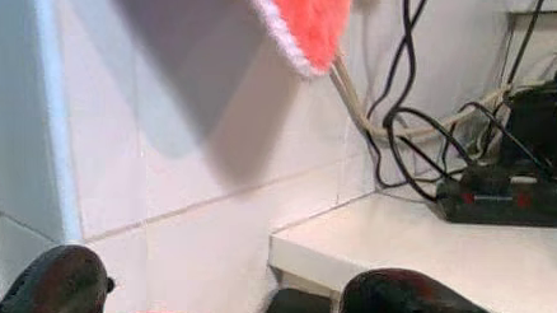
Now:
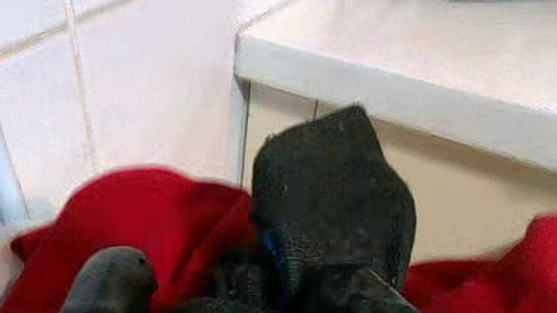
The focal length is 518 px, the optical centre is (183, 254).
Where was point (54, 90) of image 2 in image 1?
[127, 263]
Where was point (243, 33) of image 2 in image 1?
[274, 235]
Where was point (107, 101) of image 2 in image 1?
[164, 273]
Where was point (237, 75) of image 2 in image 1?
[269, 264]
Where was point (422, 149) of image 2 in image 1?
out of view
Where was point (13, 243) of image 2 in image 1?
out of view
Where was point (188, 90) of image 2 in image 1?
[228, 272]
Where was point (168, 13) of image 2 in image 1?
[215, 219]
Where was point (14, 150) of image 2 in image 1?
hidden
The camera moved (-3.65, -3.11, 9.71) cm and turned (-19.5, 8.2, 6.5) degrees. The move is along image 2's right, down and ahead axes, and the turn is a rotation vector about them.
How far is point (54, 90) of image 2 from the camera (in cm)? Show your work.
In image 1: (127, 263)
Lens distortion: small
With the camera's turn undone = (127, 263) rotated by (19.5, -8.2, -6.5) degrees = (36, 90)
Shift in x = 36 - 54 = -18 px
Pixels from centre = 36 - 183 = -147 px
Depth = (focal length * move right - pixels from centre * move ahead) / shift = (518 * (-3.65) - (-147) * 9.71) / (-18) = (-1890.7 - (-1427.37)) / (-18) = -463.33 / (-18) = 25.7 cm
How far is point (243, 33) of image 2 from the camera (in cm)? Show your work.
In image 1: (274, 235)
Lens distortion: small
With the camera's turn undone = (274, 235) rotated by (19.5, -8.2, -6.5) degrees = (189, 44)
Shift in x = 189 - 243 = -54 px
Pixels from centre = 189 - 183 = 6 px
Depth = (focal length * move right - pixels from centre * move ahead) / shift = (518 * (-3.65) - 6 * 9.71) / (-54) = (-1890.7 - 58.26) / (-54) = -1948.96 / (-54) = 36.1 cm
